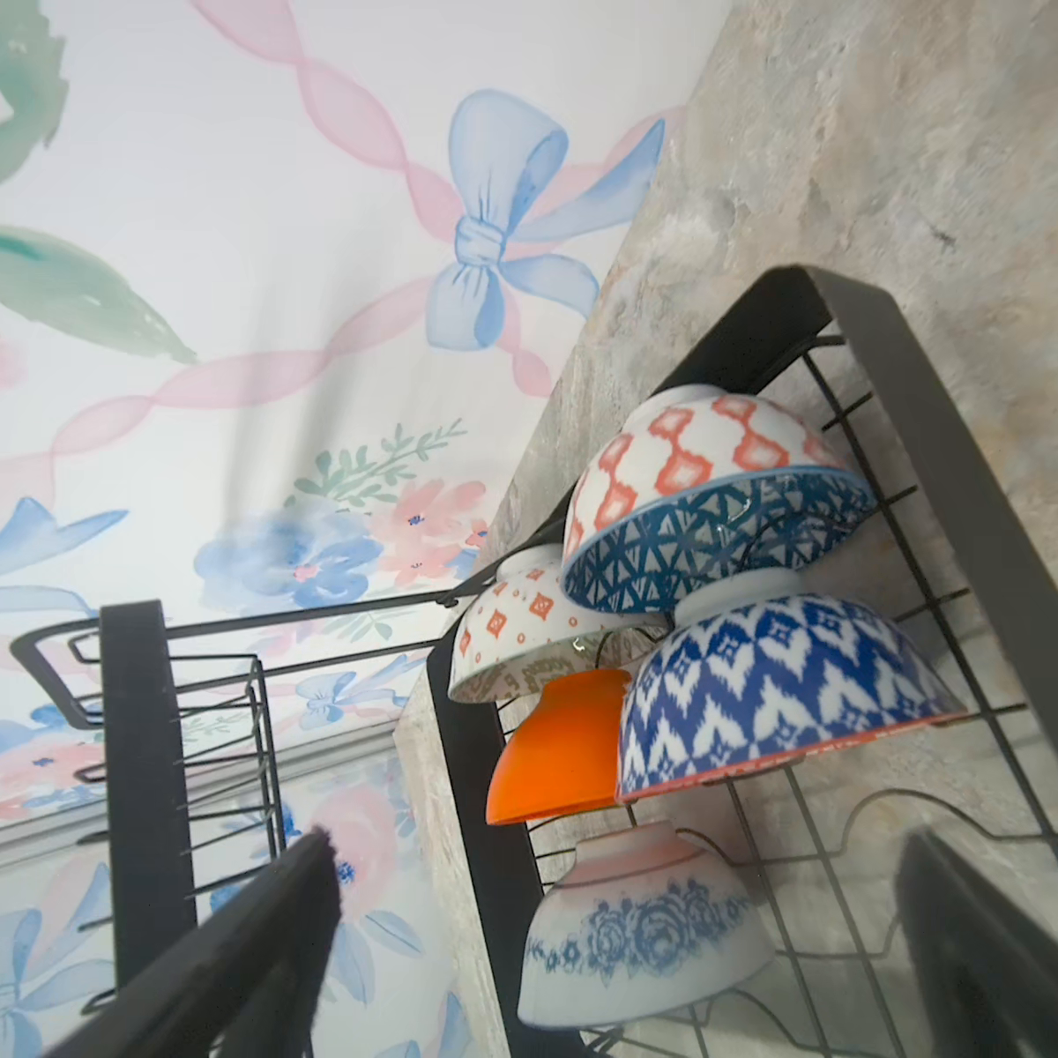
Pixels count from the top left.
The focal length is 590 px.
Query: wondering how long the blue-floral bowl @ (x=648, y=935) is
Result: 3.8 in
